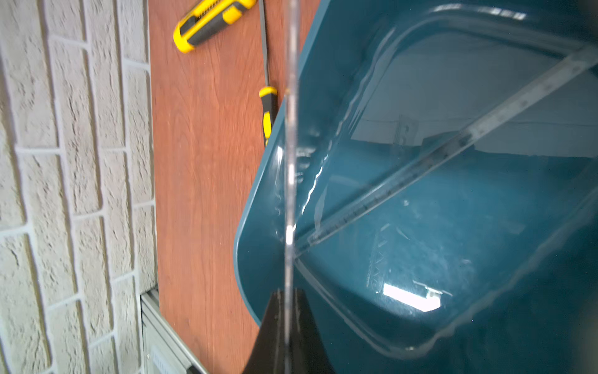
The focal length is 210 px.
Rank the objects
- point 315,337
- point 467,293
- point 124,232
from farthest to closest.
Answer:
point 124,232
point 467,293
point 315,337

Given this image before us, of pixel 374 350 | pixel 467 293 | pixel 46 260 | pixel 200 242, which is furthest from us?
pixel 46 260

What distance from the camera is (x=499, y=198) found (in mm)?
117

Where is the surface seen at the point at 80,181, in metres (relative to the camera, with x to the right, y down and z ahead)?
(-0.387, -0.006, 0.383)

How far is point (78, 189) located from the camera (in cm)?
38.3

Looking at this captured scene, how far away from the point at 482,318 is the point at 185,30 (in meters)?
0.378

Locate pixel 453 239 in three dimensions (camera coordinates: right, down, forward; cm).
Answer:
(10.2, 3.2, 13.2)

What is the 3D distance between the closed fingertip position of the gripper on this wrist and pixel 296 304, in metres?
0.015

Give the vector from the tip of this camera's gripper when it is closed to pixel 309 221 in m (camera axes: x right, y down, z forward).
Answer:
(0.016, -0.019, 0.098)

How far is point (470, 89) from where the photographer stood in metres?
0.119

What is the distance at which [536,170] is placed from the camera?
0.353 ft

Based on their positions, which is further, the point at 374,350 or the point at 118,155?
the point at 118,155

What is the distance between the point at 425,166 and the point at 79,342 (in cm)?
66.6

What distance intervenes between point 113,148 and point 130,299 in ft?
1.059

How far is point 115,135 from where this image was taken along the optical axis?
0.412 metres

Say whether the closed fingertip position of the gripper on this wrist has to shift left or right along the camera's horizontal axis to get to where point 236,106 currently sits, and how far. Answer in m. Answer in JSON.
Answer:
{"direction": "left", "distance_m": 0.063}

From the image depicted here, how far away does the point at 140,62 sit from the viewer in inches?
16.40

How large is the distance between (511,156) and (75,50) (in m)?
0.572

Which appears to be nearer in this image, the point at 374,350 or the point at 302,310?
the point at 302,310

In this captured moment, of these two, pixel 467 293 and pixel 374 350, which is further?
pixel 374 350

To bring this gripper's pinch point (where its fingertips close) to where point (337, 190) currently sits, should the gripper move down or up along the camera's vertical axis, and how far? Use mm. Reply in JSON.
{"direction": "up", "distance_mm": 46}

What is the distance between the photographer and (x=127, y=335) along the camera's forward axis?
49.3 cm

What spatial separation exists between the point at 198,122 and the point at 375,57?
0.232 metres

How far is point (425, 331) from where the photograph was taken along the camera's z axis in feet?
0.469

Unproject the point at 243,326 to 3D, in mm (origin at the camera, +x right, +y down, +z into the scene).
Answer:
(-64, 176, 279)

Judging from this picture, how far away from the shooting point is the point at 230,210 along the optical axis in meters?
0.265

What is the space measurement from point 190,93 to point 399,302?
324 mm
